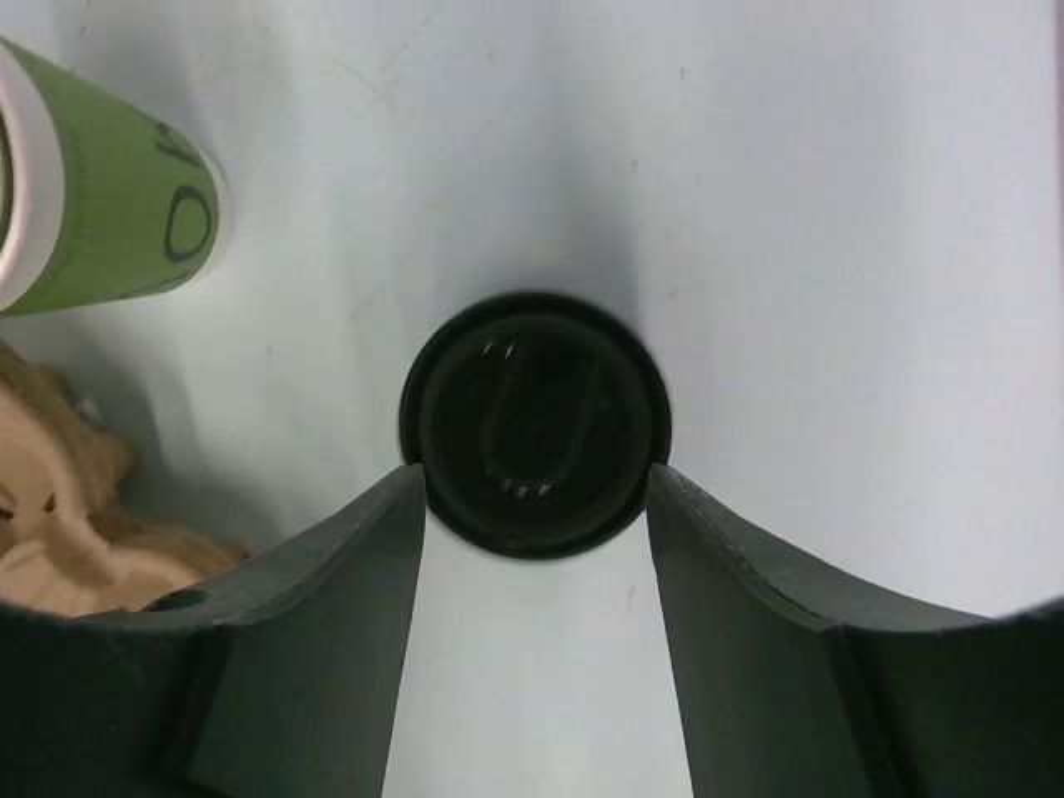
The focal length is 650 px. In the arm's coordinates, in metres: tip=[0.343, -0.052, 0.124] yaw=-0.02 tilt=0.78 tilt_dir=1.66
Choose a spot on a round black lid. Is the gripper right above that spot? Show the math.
Round black lid: at (536, 424)
Spot straight below the gripper: (559, 432)
Offset right in the picture ≈ -0.007 m
Offset up in the picture ≈ 0.003 m
Picture right, in the arm's axes = (cos(yaw), sin(yaw)) = (cos(-0.02), sin(-0.02)) = (1.000, -0.020)
Picture up, in the arm's axes = (-sin(yaw), cos(yaw)) = (0.020, 1.000)
Move = offset right × picture right + offset up × picture up = -0.007 × (1.000, -0.020) + 0.003 × (0.020, 1.000) = (-0.007, 0.003) m
Target = tip + move = (0.343, -0.052) + (-0.007, 0.003) = (0.336, -0.049) m
Distance to move = √((-0.007)² + 0.003²) = 0.008 m
Lined up (within 0.02 m)? 0.008 < 0.02, so yes
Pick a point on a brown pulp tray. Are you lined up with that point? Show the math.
Brown pulp tray: at (67, 532)
Spot straight below the gripper: (559, 432)
Offset right in the picture ≈ -0.173 m
Offset up in the picture ≈ -0.035 m
Picture right, in the arm's axes = (cos(yaw), sin(yaw)) = (cos(-0.02), sin(-0.02)) = (1.000, -0.020)
Picture up, in the arm's axes = (-sin(yaw), cos(yaw)) = (0.020, 1.000)
Move = offset right × picture right + offset up × picture up = -0.173 × (1.000, -0.020) + (-0.035) × (0.020, 1.000) = (-0.174, -0.032) m
Target = tip + move = (0.343, -0.052) + (-0.174, -0.032) = (0.169, -0.084) m
Distance to move = √((-0.174)² + (-0.032)²) = 0.177 m
Lined up (within 0.02 m)? 0.177 ≥ 0.02, so no
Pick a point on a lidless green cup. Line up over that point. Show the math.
Lidless green cup: at (100, 183)
Spot straight below the gripper: (559, 432)
Offset right in the picture ≈ -0.119 m
Offset up in the picture ≈ 0.075 m
Picture right, in the arm's axes = (cos(yaw), sin(yaw)) = (cos(-0.02), sin(-0.02)) = (1.000, -0.020)
Picture up, in the arm's axes = (-sin(yaw), cos(yaw)) = (0.020, 1.000)
Move = offset right × picture right + offset up × picture up = -0.119 × (1.000, -0.020) + 0.075 × (0.020, 1.000) = (-0.117, 0.077) m
Target = tip + move = (0.343, -0.052) + (-0.117, 0.077) = (0.226, 0.025) m
Distance to move = √((-0.117)² + 0.077²) = 0.140 m
Lined up already (within 0.02 m)? 0.140 ≥ 0.02, so no
